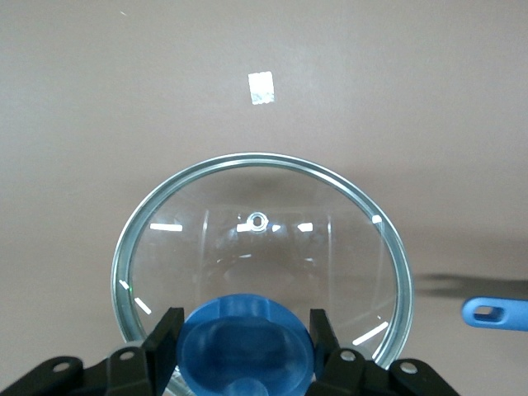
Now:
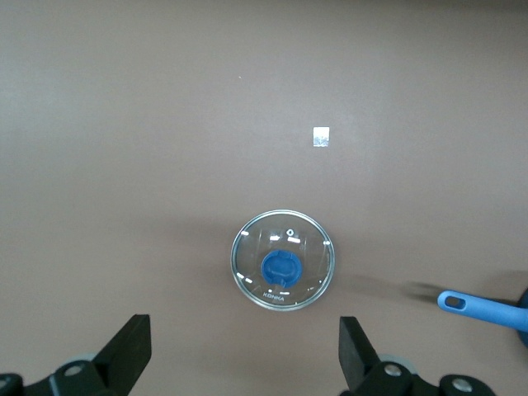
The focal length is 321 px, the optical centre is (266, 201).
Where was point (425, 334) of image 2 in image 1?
[443, 338]
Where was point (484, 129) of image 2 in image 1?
[508, 37]
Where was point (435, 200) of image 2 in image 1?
[440, 158]
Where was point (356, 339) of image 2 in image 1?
on the gripper
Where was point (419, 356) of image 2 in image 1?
[437, 366]
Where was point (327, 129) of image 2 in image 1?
[268, 74]
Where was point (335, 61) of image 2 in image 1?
out of view
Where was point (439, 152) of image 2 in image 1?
[440, 85]
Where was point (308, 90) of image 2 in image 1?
[230, 17]
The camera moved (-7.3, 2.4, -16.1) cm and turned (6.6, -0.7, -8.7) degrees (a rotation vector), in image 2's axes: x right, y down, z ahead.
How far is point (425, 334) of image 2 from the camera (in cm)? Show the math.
In image 1: (443, 338)
Lens distortion: small
Without the rotation = (443, 338) rotated by (-6.6, 0.7, 8.7) degrees = (432, 413)
Parallax in y = 413 − 334 = 79 px
Pixels from centre = 413 − 201 = 212 px
Depth = (focal length × move down − pixels from centre × move ahead) ÷ parallax = (321 × 2.4 − 212 × (-16.1)) ÷ 79 = (770.4 − (-3413.2)) ÷ 79 = 4183.6 ÷ 79 = 53.0 cm
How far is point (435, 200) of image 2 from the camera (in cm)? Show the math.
In image 1: (440, 158)
Lens distortion: small
Without the rotation = (440, 158) rotated by (-6.6, 0.7, 8.7) degrees = (446, 222)
Parallax in y = 222 − 200 = 22 px
Pixels from centre = 222 − 201 = 21 px
Depth = (focal length × move down − pixels from centre × move ahead) ÷ parallax = (321 × 2.4 − 21 × (-16.1)) ÷ 22 = (770.4 − (-338.1)) ÷ 22 = 1108.5 ÷ 22 = 50.4 cm
